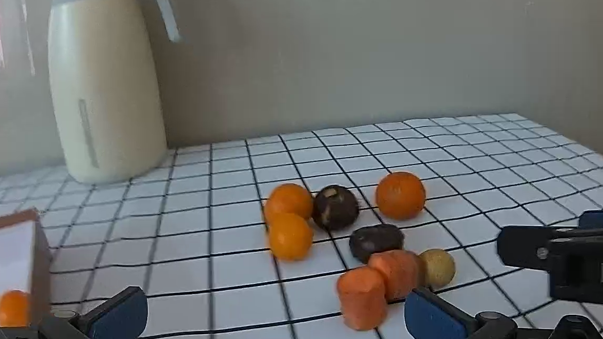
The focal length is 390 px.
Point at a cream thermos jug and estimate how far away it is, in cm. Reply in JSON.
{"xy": [103, 81], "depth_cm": 38.6}
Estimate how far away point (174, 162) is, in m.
0.480
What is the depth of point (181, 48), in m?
0.490
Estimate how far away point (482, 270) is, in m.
0.249
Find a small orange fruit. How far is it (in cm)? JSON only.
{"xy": [401, 195], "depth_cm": 30.7}
